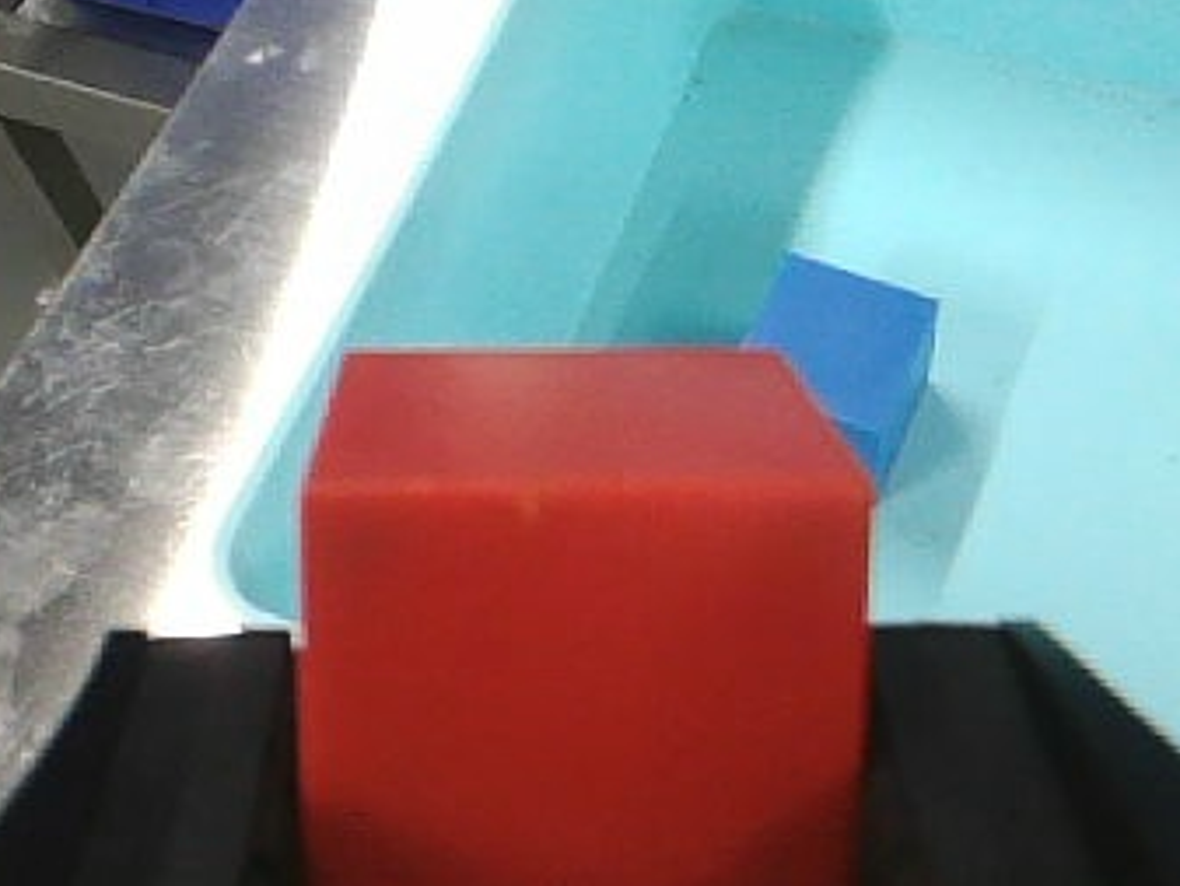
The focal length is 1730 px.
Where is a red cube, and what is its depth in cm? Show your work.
Position in the image: (586, 688)
Endpoints: (302, 679), (866, 679)
Size in pixels = 866 - 302 = 564 px
Actual size ≈ 3.3 cm
Depth = focal length × actual size / size in pixels = 1730 × 3.3 / 564 = 10.1 cm
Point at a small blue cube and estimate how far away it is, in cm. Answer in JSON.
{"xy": [849, 351], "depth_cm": 35.3}
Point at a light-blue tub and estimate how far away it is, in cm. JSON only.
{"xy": [502, 89], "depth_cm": 33.5}
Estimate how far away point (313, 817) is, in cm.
10.3
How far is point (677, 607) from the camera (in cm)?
10.1
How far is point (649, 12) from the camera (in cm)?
40.4
